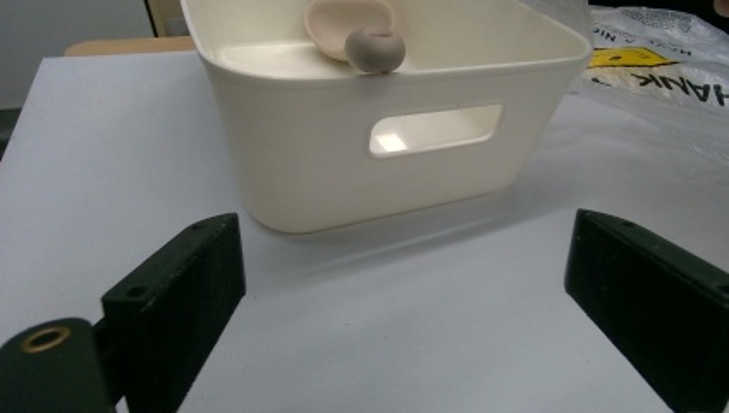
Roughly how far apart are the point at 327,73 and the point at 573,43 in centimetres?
21.2

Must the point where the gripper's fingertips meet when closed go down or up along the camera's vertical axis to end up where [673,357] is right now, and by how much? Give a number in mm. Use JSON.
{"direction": "down", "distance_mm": 20}

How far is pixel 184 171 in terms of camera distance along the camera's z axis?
242 mm

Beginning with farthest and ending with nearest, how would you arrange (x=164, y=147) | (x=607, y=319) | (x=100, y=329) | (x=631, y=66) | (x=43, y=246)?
(x=631, y=66) > (x=164, y=147) > (x=43, y=246) > (x=607, y=319) > (x=100, y=329)

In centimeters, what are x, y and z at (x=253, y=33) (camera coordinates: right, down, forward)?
(-10.9, -17.0, 36.5)

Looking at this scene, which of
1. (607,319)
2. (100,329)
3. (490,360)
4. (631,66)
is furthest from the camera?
(631,66)

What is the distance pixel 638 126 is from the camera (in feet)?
1.09

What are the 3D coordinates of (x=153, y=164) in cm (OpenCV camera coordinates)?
(-13.9, -2.8, 24.4)

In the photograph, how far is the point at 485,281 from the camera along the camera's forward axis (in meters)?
0.20

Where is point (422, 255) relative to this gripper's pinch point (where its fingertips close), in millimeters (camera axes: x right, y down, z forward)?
(22, 20, 95)

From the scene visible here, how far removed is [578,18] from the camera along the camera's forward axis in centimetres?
44.0

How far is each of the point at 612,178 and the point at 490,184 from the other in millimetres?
113

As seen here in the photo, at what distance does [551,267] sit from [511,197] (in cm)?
5.8

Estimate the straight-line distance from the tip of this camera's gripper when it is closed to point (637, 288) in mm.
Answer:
60

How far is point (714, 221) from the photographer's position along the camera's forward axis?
248mm

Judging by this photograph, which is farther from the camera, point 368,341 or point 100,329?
point 368,341

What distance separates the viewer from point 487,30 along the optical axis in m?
0.27

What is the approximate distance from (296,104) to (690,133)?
0.37 meters

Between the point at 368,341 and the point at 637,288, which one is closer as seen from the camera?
the point at 637,288

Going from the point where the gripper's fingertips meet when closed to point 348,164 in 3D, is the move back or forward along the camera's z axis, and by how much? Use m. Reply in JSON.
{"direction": "forward", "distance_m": 0.063}

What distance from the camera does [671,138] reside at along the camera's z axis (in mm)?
321

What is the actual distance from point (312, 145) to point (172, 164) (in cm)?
13.4

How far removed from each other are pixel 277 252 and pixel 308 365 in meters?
0.07

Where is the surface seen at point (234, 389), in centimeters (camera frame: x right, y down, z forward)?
(-5.3, 7.4, 15.1)

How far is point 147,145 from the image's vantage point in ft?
0.85

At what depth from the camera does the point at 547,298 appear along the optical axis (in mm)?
194
